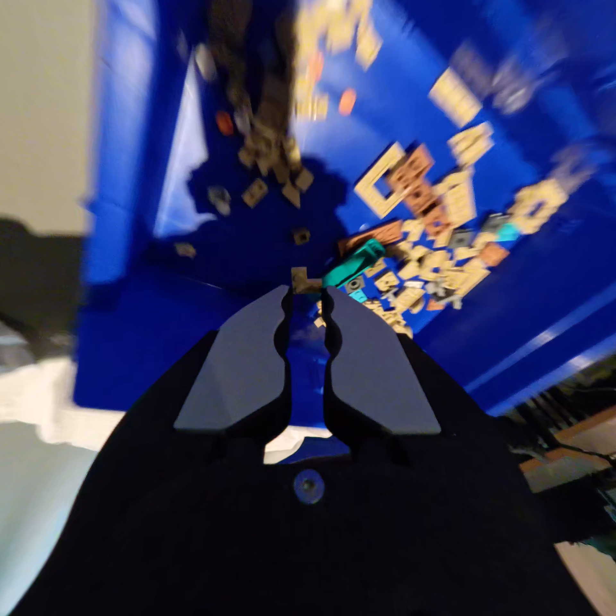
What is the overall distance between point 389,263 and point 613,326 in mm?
145

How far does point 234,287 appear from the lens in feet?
0.680

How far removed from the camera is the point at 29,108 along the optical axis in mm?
124

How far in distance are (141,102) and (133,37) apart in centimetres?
1.6

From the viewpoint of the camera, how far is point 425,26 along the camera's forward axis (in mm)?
117

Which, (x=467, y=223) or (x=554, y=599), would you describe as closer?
(x=554, y=599)

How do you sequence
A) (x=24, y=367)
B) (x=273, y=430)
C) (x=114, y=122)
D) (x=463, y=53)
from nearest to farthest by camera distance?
(x=273, y=430) → (x=114, y=122) → (x=463, y=53) → (x=24, y=367)

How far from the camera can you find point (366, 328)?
9.7 centimetres

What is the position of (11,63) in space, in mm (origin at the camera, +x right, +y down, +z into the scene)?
(-131, -108, 114)

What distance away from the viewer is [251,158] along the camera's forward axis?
0.485 ft

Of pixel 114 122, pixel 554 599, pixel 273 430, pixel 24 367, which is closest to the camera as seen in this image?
pixel 554 599

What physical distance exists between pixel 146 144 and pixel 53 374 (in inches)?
7.94

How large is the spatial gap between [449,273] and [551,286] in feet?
0.227

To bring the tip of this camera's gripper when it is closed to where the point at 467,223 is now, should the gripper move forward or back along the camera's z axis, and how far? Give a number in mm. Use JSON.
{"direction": "forward", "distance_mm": 60}

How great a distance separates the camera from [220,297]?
20.0 centimetres

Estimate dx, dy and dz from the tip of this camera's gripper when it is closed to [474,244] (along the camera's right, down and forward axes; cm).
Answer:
(13.9, -4.3, 7.1)

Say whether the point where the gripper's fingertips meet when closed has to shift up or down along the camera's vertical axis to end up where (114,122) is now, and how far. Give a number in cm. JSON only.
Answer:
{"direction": "up", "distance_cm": 5.8}

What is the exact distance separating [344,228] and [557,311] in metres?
0.166

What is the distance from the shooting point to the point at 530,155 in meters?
0.168

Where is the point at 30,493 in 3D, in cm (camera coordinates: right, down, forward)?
(-47.1, 31.5, 43.9)

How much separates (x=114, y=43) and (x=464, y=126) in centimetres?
17.6

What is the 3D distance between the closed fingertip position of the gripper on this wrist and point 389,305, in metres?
0.130

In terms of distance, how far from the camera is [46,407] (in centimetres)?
20.7

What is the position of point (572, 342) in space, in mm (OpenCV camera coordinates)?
(185, 24, 180)

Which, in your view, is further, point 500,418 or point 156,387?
point 500,418

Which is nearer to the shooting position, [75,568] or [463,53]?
[75,568]

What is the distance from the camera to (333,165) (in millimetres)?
161
